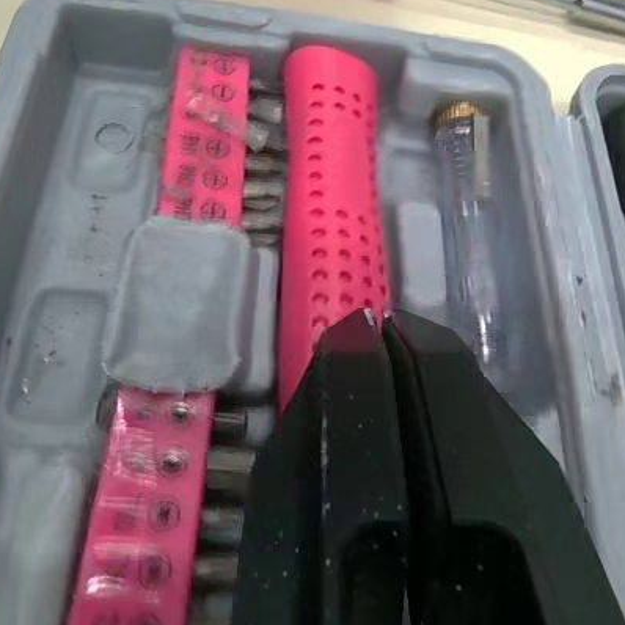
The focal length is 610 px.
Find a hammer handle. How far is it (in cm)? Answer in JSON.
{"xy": [328, 198], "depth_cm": 12.1}
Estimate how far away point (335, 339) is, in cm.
8.8
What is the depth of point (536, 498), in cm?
6.1
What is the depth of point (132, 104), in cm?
13.6
